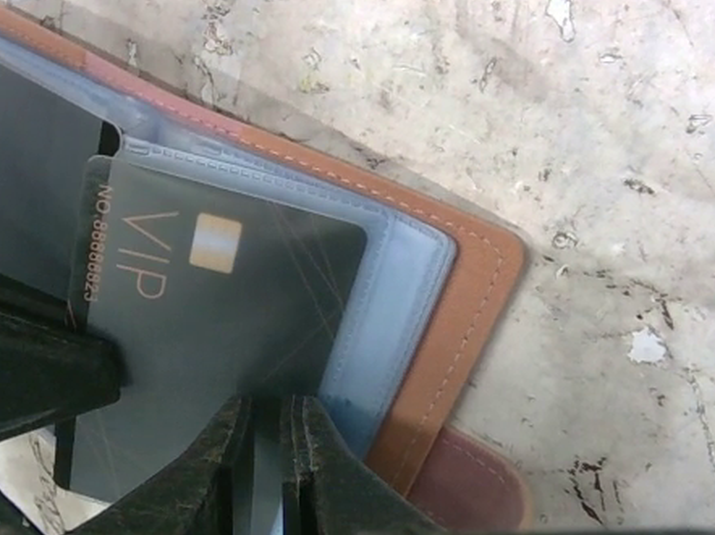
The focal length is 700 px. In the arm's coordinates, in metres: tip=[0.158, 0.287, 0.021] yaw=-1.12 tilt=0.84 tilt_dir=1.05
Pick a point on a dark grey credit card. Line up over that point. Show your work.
Dark grey credit card: pixel (215, 270)
Where the gripper would land: (302, 394)
Offset right in the image ≈ -0.010 m
Offset up in the image ≈ 0.029 m
Image right, in the arm's axes = (cos(yaw), sin(yaw)) = (cos(-1.12), sin(-1.12)) = (0.436, -0.900)
Image up, in the arm's axes = (-sin(yaw), cos(yaw)) = (0.900, 0.436)
Move = offset right × image right + offset up × image up = -0.010 × (0.436, -0.900) + 0.029 × (0.900, 0.436) = (0.022, 0.022) m
Goal = tip + move = (0.158, 0.287) + (0.022, 0.022) = (0.180, 0.309) m
Length of the move = √(0.022² + 0.022²) = 0.031 m
Already lined up (within 0.02 m)? 0.031 ≥ 0.02, so no
